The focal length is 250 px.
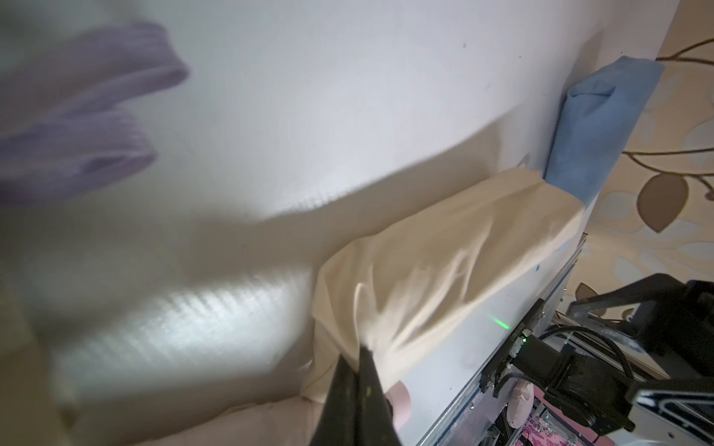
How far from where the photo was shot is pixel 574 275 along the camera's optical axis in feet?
2.075

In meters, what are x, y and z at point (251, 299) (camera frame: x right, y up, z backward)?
(-0.041, -0.029, -0.098)

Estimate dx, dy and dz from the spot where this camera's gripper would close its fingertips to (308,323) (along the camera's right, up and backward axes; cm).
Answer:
(-2.4, 0.4, -2.7)

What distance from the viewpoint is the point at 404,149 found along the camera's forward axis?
0.109 meters

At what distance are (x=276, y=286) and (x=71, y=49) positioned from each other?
0.082 m

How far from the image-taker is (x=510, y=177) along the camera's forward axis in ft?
0.499

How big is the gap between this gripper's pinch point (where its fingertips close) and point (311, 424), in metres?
0.043

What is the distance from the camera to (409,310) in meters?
0.104

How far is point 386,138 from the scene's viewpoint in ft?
0.333

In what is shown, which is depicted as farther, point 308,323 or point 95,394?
point 308,323

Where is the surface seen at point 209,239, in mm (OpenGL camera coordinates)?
(-47, -5, -80)

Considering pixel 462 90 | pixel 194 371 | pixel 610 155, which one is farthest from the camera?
pixel 610 155

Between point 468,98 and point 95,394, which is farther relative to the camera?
point 468,98

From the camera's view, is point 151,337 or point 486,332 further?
point 486,332

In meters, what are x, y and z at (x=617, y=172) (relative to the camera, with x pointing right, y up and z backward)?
(0.509, 0.092, -0.484)

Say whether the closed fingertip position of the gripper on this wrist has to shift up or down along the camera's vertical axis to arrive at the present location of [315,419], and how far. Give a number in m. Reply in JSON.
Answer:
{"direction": "down", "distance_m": 0.034}

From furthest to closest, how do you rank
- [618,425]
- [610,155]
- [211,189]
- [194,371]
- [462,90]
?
1. [618,425]
2. [610,155]
3. [462,90]
4. [194,371]
5. [211,189]

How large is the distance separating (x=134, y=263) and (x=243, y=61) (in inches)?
2.40

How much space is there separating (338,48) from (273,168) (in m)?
0.041

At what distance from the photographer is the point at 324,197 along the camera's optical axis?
9.7cm

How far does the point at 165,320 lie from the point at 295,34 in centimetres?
9.3

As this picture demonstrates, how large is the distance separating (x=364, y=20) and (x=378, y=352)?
0.110m

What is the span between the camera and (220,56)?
0.208 feet

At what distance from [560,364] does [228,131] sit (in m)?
0.555

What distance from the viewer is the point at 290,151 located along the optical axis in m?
0.082

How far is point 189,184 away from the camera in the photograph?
0.231ft

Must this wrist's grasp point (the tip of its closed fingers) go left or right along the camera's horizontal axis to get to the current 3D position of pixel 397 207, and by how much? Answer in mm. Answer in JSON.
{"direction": "right", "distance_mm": 20}
